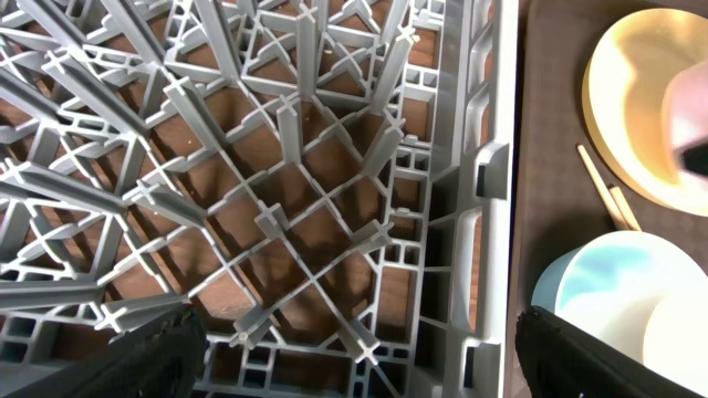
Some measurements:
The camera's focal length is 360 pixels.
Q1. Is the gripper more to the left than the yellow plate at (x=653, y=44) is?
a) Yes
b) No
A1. a)

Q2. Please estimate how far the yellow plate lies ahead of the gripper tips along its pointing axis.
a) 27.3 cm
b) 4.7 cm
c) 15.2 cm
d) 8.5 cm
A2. a)

